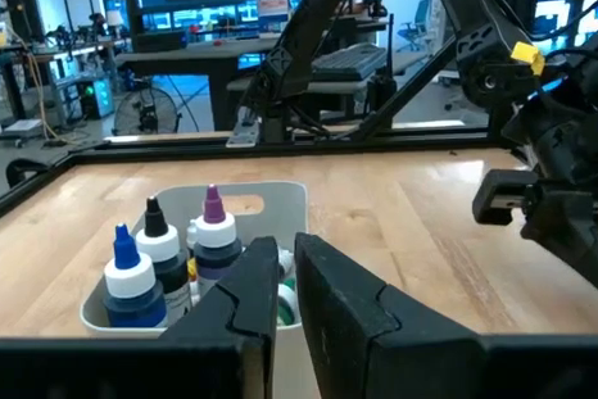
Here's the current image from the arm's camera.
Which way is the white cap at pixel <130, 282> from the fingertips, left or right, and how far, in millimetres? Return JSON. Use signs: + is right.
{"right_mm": -73}

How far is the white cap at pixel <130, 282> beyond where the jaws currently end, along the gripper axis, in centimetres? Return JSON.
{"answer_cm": 9.8}

